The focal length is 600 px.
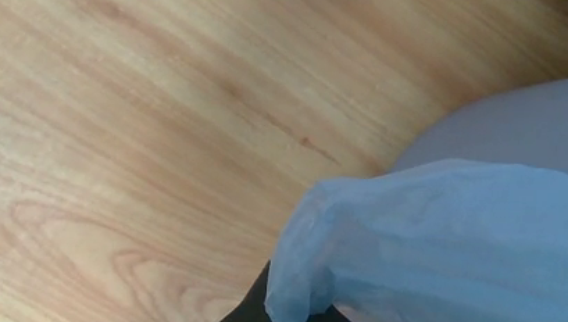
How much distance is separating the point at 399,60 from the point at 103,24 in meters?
0.126

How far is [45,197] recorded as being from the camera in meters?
0.231

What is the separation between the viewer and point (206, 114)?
246mm

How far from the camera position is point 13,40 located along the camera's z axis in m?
0.225

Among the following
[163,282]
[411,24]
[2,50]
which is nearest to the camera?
[2,50]

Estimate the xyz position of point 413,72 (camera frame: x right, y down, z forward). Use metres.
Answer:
(0.058, -0.039, 0.272)

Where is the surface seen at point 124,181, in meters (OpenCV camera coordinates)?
(-0.063, 0.008, 0.239)

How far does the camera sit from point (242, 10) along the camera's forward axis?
248 mm

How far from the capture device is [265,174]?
0.836 feet

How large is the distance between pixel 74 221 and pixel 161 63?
7.1 centimetres

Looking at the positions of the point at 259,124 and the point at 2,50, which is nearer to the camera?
the point at 2,50

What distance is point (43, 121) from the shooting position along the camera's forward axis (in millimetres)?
229

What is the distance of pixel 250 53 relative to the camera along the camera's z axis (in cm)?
25.0

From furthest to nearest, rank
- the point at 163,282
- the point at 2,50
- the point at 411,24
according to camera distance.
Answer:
the point at 411,24, the point at 163,282, the point at 2,50

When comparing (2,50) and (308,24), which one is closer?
(2,50)

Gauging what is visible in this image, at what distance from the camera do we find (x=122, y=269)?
0.240m

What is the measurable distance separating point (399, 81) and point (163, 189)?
11.4 centimetres

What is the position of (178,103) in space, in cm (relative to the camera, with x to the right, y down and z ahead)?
(-4.2, -2.3, 24.3)

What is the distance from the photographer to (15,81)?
0.741ft

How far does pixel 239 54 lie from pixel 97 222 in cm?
8.8

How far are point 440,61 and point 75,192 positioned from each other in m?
0.168

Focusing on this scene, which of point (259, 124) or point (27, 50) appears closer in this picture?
point (27, 50)

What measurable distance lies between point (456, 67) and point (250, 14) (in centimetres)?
9.9
